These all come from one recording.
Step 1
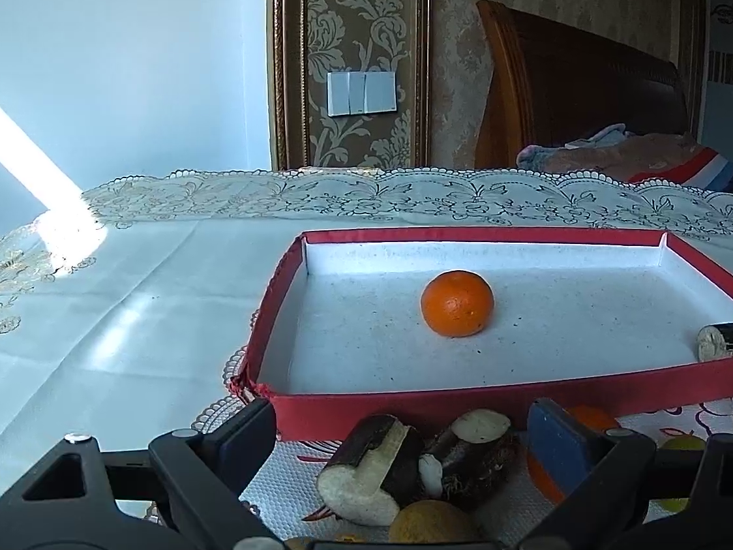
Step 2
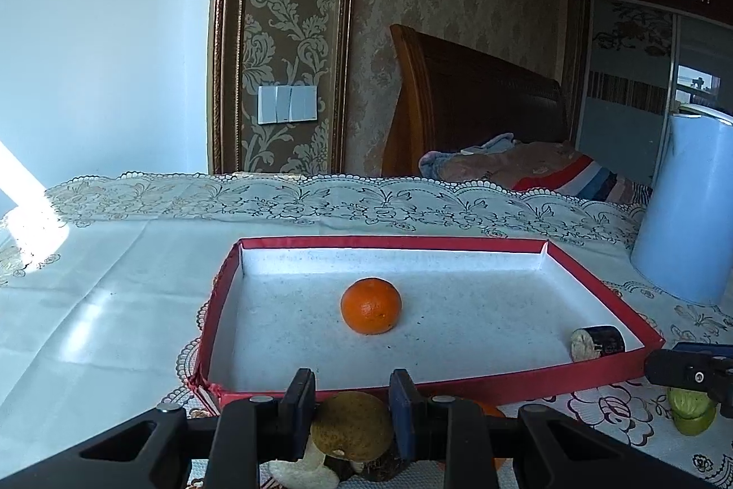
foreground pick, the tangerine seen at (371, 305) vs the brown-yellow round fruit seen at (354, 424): brown-yellow round fruit
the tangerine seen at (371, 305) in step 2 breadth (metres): 0.044
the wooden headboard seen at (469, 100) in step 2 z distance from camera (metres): 1.439
